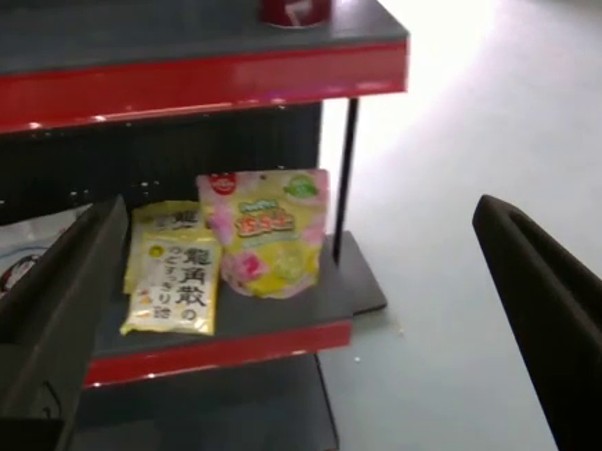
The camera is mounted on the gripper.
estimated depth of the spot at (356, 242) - 54.4 in.
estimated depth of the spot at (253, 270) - 26.0 in.
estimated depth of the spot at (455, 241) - 58.2 in.
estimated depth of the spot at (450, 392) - 44.8 in.
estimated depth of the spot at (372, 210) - 61.1 in.
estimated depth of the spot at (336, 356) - 46.0 in.
